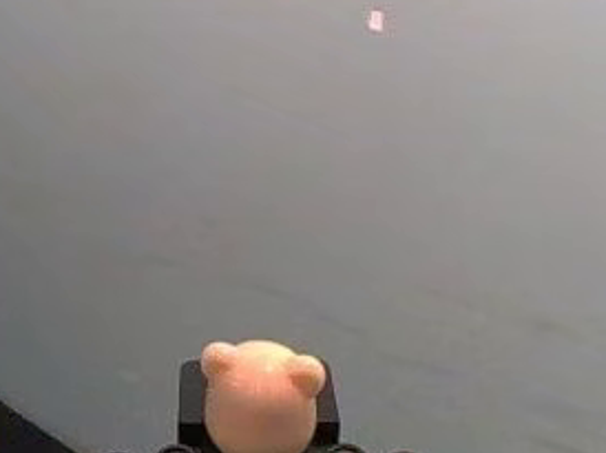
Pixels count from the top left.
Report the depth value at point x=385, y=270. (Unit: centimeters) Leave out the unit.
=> 52.4
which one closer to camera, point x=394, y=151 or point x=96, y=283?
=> point x=394, y=151
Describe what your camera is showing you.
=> A smooth, peach-coloured rounded shape with two ear-like bumps sits in front of a black part at the bottom of the view, with a mostly bare grey surface beyond it and a small pale pinkish spot near the top.
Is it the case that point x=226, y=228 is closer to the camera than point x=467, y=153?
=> No.
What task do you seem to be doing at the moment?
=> Unclear, perhaps moving over a surface
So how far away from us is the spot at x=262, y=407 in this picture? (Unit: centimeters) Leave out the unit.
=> 14.2
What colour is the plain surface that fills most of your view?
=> Grey
